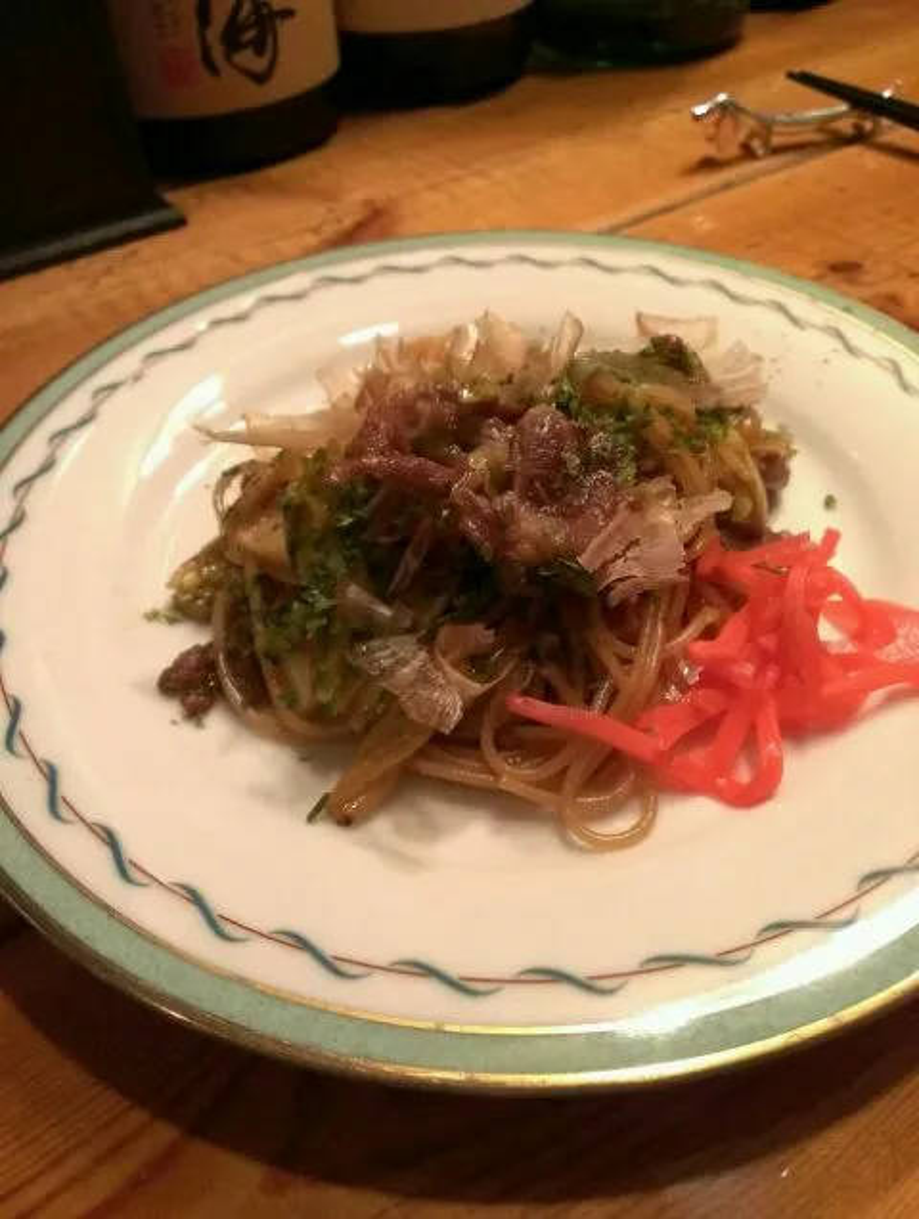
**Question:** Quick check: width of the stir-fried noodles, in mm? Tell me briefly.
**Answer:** 150 mm wide.

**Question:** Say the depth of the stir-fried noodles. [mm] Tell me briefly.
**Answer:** About 382 mm from the camera.

